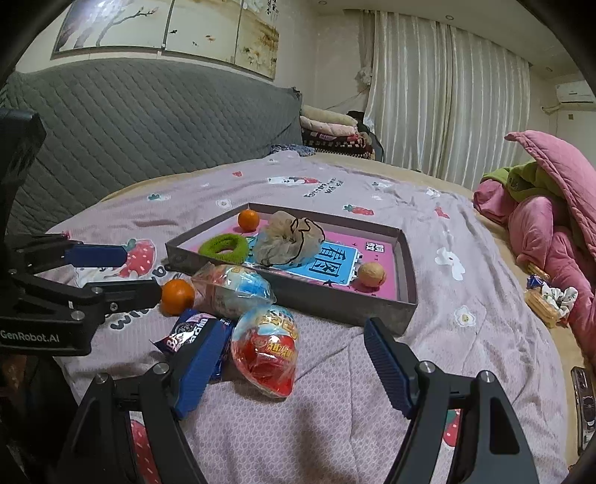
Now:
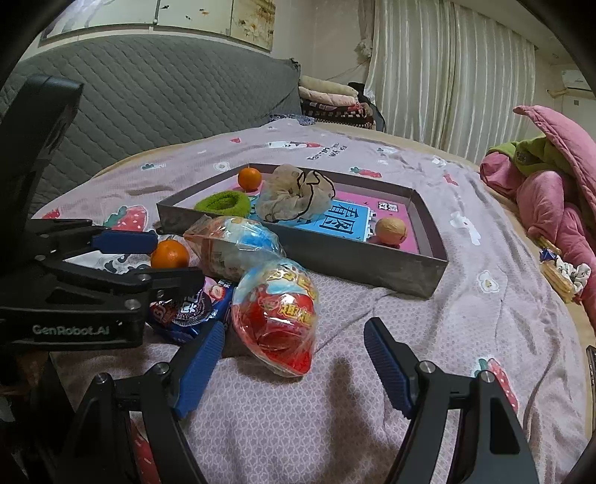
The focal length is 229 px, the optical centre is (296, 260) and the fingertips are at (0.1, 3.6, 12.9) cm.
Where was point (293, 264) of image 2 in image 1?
[280, 310]
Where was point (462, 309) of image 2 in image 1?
[432, 344]
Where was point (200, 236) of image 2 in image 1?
[205, 281]
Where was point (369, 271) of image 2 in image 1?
[348, 312]
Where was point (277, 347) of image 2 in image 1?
[265, 375]
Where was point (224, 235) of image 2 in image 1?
[225, 282]
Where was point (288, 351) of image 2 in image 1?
[274, 378]
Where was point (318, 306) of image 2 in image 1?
[300, 343]
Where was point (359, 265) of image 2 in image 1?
[339, 307]
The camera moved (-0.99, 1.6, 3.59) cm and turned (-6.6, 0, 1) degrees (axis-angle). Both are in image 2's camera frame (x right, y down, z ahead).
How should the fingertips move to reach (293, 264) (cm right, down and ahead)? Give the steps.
In image 1: (280, 310)
Lens distortion: small
With the camera's turn undone = (280, 310) rotated by (6.6, 0, -1) degrees = (281, 283)
Shift in y = 283 - 264 = 19 px
Pixels from centre = 283 - 260 = 23 px
Depth = (focal length × move down - pixels from centre × move ahead) / shift = (229 × 1.6 - 23 × 3.59) / 19 = (366.4 - 82.57) / 19 = 283.83 / 19 = 14.9 cm
Right of the camera = (x - centre x) × depth / focal length = (293 - 296) × 14.9 / 229 = -0.2 cm
Down from the camera = (y - centre y) × depth / focal length = (264 - 260) × 14.9 / 229 = 0.3 cm
From the fingertips = (right, down, depth) - fingertips = (-0.2, 0.3, 14.9) - (0.1, 3.6, 12.9) = (-0.3, -3.3, 2.0) cm
Between the fingers? no
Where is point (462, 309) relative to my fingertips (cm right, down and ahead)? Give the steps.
In image 1: (432, 344)
Lens distortion: too large to triangulate
Depth ≈ 15.9 cm
Right of the camera ≈ 14.6 cm
Down from the camera ≈ 4.3 cm
From the fingertips = (right, down, depth) - fingertips = (14.6, 4.3, 15.9) - (0.1, 3.6, 12.9) = (14.5, 0.7, 3.0) cm
Between the fingers? no
